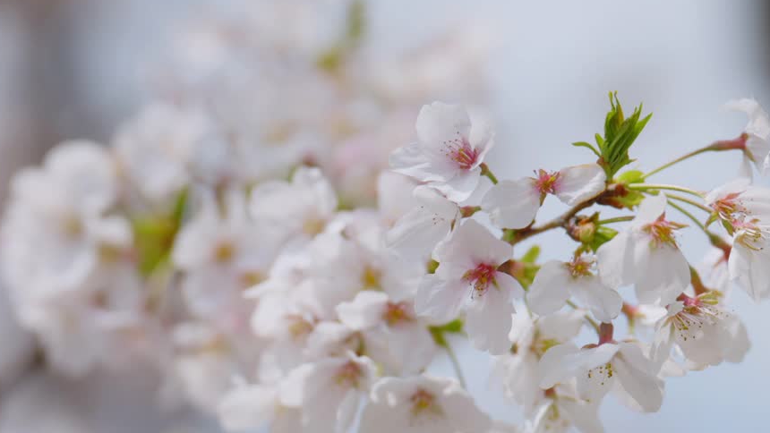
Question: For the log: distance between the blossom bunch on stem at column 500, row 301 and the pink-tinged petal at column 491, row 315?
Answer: In the real scene, the blossom bunch on stem at column 500, row 301 and the pink-tinged petal at column 491, row 315 are separated by 0.4 cm, point to point.

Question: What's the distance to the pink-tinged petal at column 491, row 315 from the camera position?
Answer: The pink-tinged petal at column 491, row 315 appears at a camera distance of 21.9 cm.

